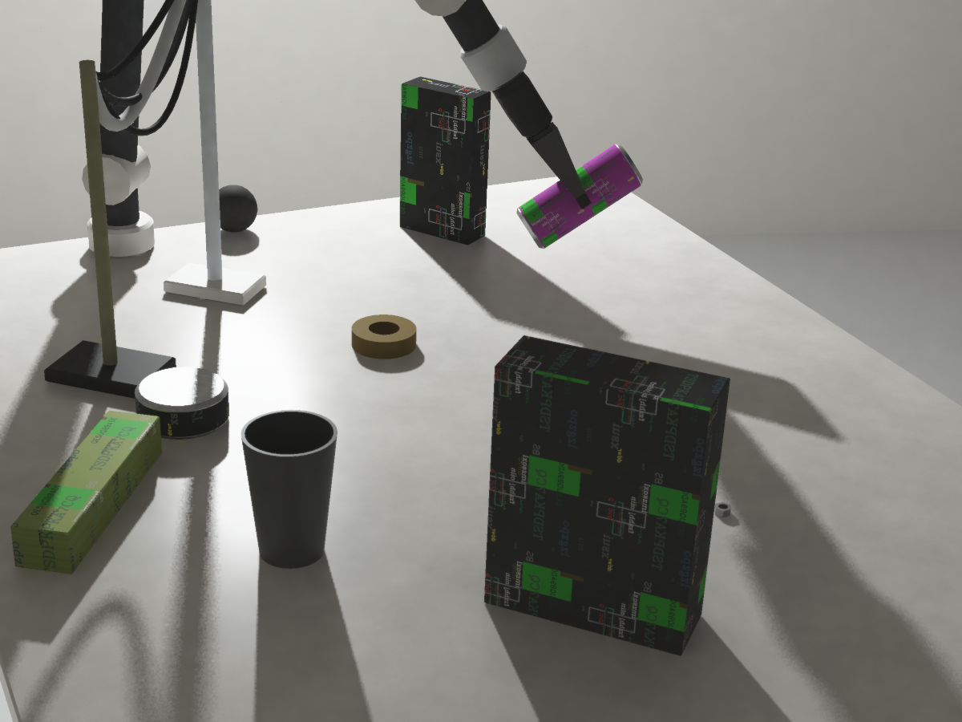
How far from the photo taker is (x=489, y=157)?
4.256 metres

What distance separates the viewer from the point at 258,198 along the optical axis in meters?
4.210

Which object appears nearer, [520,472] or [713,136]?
[520,472]

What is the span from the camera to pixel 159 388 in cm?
141.8

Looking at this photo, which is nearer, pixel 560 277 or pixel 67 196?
pixel 560 277

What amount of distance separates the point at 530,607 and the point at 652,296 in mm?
632

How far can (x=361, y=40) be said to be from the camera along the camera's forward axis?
4.058 m

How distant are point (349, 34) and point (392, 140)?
315mm

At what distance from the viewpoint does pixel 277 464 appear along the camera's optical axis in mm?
1173

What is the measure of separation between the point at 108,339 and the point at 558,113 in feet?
9.434

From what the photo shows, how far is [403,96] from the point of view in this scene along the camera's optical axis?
5.971ft

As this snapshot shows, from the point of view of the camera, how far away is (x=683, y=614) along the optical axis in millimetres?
1128

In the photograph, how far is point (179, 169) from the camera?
414.1 cm

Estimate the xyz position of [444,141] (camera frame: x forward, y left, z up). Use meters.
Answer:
(1.812, 0.043, 0.257)

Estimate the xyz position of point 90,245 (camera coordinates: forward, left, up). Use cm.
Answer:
(178.0, 45.0, 13.4)

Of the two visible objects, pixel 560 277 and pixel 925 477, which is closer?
pixel 925 477

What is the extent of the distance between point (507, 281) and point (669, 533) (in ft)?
2.275
